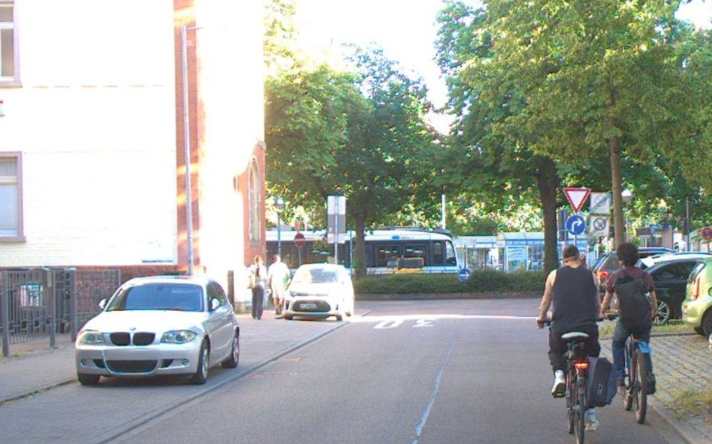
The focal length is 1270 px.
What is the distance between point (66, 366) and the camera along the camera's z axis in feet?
66.0

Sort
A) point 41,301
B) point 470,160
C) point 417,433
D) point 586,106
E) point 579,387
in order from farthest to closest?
point 470,160 → point 41,301 → point 586,106 → point 417,433 → point 579,387

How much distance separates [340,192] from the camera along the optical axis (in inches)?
2173

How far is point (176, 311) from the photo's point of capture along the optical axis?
18424 mm

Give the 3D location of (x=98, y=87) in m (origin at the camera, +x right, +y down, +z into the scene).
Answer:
(-6.86, -3.44, 35.63)

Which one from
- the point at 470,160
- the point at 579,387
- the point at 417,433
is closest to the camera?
the point at 579,387

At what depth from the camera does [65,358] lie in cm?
2155

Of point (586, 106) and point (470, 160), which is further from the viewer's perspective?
point (470, 160)

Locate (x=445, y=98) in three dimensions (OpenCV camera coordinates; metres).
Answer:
(4.05, -5.31, 57.57)

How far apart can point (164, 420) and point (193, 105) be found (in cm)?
2187

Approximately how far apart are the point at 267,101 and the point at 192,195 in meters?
15.5

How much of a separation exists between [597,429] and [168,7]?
86.9 feet

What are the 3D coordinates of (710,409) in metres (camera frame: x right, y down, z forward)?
(3.68, 1.87, 12.94)

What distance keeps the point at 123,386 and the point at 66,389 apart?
731 mm

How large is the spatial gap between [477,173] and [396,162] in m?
4.30

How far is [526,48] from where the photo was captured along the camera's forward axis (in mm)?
24883

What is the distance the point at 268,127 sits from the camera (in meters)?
47.6

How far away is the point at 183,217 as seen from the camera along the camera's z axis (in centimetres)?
3525

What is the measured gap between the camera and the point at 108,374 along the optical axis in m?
17.4

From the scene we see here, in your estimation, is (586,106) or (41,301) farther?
(41,301)

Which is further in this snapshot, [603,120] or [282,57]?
[282,57]

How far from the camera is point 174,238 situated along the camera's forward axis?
3533 centimetres

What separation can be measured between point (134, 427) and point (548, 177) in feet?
146
